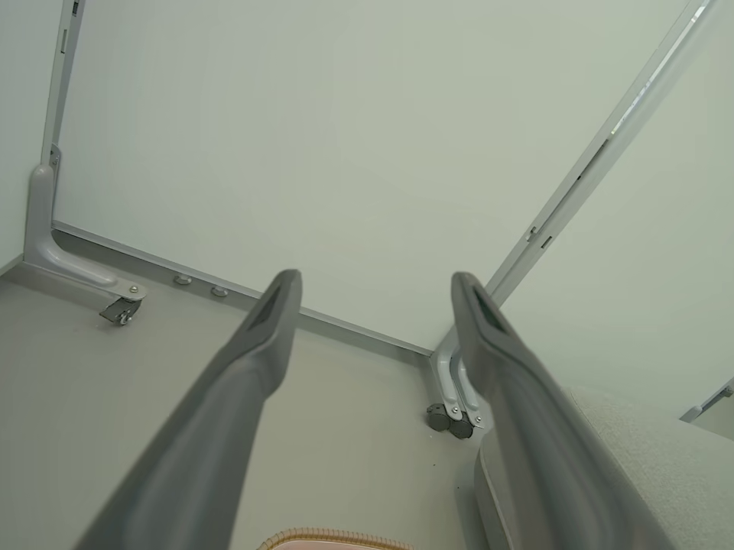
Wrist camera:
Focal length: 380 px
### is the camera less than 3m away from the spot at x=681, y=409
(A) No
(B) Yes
(B)

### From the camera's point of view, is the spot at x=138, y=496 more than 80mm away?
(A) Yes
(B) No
(B)

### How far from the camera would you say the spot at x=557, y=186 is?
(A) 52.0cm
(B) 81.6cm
(B)

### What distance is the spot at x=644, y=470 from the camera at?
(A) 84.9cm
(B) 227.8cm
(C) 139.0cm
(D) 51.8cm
(D)

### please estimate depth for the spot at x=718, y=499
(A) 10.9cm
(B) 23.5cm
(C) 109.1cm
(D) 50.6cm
(D)

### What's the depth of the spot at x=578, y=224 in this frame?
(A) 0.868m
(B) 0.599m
(A)

